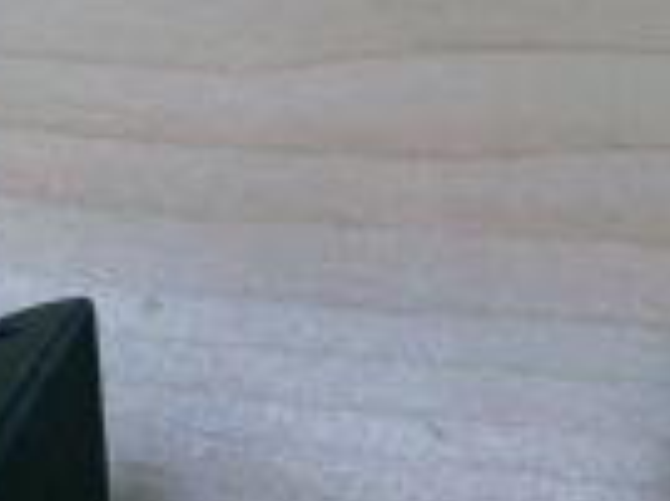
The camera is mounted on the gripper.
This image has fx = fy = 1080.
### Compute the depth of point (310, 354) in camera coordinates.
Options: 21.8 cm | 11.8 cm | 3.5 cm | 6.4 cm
11.8 cm

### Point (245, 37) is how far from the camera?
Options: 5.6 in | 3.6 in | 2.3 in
5.6 in

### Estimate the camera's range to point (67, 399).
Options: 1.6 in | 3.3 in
3.3 in

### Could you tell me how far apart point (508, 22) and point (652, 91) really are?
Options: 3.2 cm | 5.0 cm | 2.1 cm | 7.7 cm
2.1 cm

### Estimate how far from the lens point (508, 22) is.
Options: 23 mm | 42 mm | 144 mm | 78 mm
144 mm

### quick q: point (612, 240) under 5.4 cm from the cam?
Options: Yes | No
No

